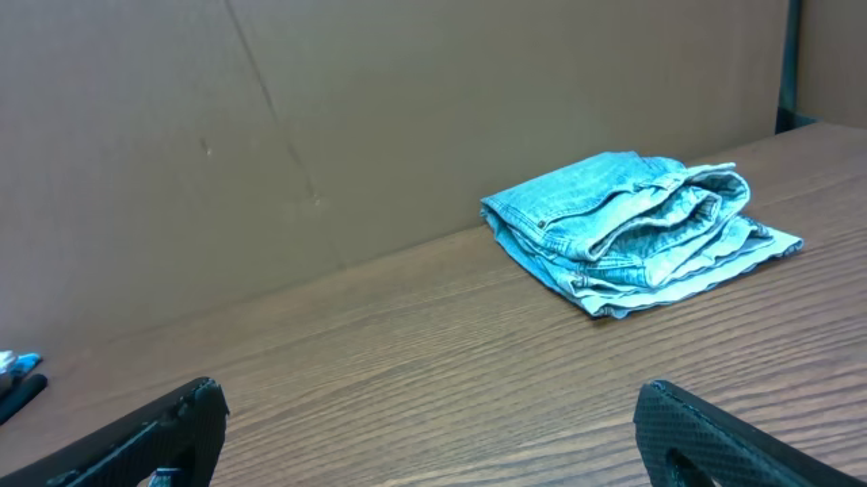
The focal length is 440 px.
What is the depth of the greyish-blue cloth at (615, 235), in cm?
41.8
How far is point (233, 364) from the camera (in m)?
0.504
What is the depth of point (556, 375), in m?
0.341
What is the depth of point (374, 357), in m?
0.434
